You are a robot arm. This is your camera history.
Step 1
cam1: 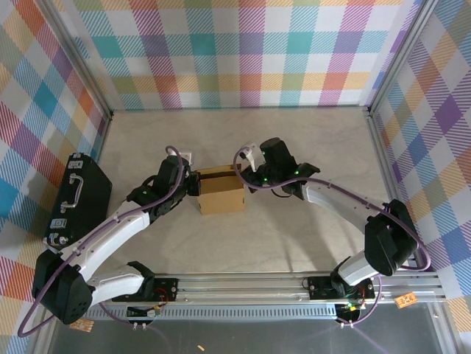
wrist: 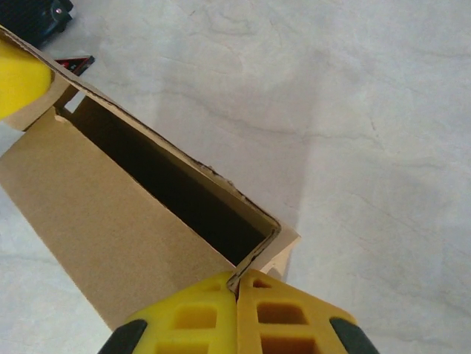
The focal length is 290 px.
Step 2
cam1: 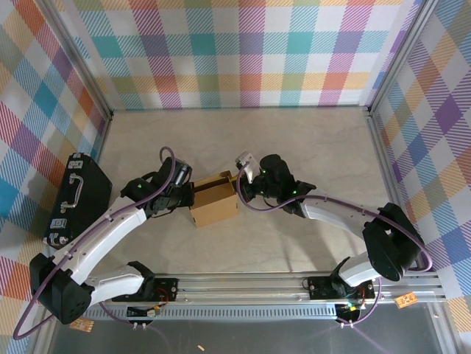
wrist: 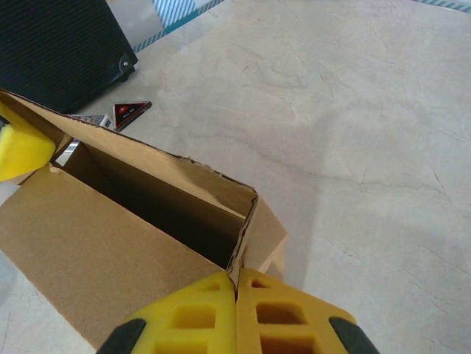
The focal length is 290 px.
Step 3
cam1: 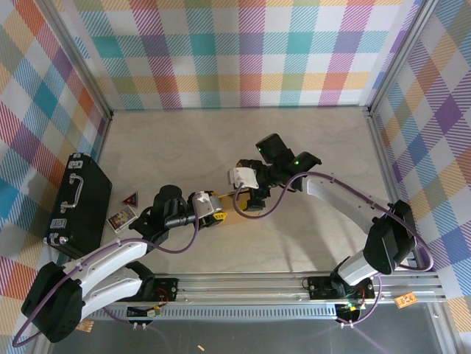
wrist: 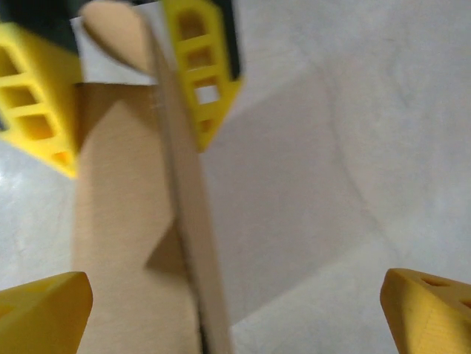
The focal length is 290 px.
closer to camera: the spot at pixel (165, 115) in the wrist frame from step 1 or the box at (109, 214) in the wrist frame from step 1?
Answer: the box at (109, 214) in the wrist frame from step 1
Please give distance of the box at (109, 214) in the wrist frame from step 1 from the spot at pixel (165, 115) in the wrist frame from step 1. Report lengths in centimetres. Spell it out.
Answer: twenty-four centimetres
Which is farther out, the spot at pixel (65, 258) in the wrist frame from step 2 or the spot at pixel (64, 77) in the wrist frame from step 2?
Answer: the spot at pixel (64, 77) in the wrist frame from step 2
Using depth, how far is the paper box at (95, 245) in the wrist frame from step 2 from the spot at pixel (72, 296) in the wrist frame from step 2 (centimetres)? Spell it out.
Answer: two centimetres
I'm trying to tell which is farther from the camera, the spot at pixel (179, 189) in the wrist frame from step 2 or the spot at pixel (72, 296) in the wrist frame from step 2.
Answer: the spot at pixel (179, 189) in the wrist frame from step 2
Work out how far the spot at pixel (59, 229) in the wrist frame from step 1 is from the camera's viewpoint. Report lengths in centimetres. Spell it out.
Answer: twelve centimetres
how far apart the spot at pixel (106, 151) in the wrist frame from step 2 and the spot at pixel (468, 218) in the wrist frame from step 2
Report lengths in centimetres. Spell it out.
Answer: twenty-nine centimetres
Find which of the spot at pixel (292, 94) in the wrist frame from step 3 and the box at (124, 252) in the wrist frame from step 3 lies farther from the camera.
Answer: the spot at pixel (292, 94) in the wrist frame from step 3
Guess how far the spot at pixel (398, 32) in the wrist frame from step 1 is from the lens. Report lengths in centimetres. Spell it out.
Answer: thirty-three centimetres
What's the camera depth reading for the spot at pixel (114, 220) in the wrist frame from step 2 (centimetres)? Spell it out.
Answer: fourteen centimetres
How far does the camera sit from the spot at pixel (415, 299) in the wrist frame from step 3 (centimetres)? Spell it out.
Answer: eight centimetres
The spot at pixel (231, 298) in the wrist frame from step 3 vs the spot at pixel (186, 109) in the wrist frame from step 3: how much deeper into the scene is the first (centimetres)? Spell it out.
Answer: fifteen centimetres
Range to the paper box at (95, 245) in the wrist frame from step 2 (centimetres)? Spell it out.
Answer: thirteen centimetres
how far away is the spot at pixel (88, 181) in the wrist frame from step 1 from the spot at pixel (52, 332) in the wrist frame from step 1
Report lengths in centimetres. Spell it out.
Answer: twenty-two centimetres
